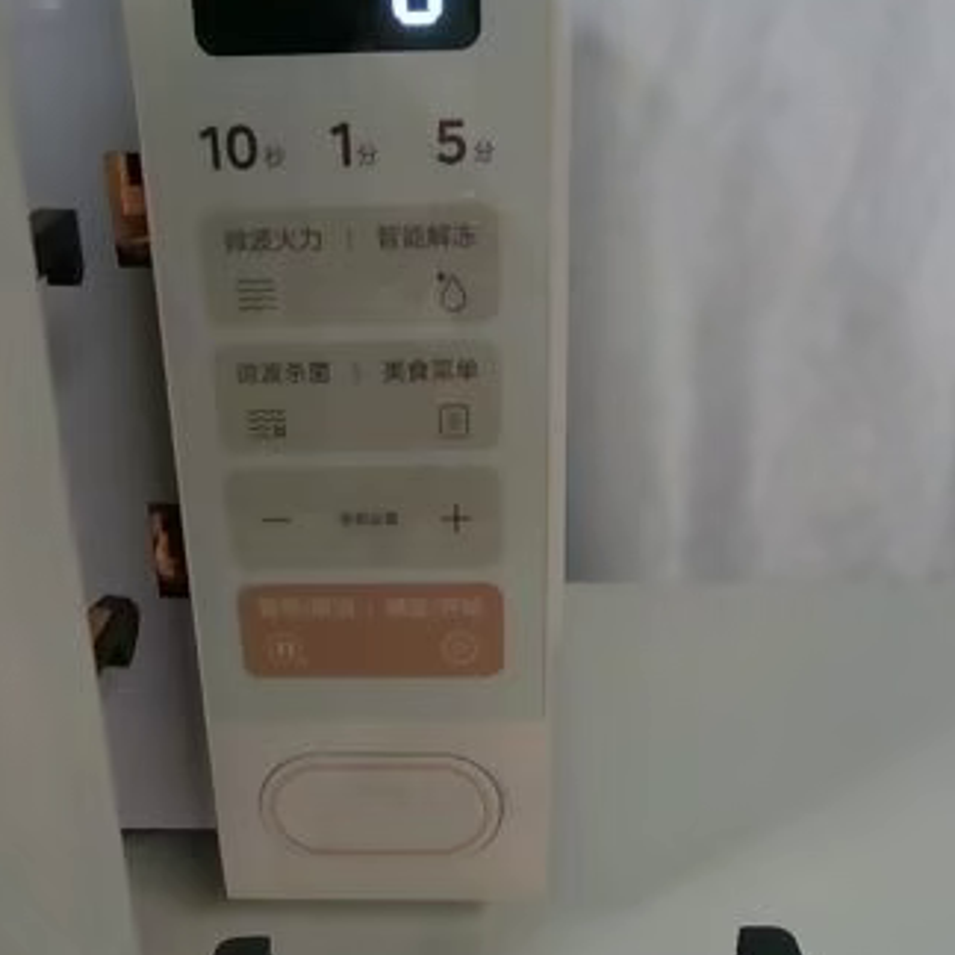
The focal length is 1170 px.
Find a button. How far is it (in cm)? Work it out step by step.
Pixel: (328, 803)
Endpoints: (260, 803), (499, 803)
Span in pixels = 499 - 260 = 239 px
Physical span ≈ 5.7 cm
Distance from the camera = focal length * physical span / span in pixels = 1170 * 5.7 / 239 = 27.9 cm
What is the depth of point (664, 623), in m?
0.46
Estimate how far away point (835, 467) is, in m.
0.57
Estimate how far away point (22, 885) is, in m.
0.19
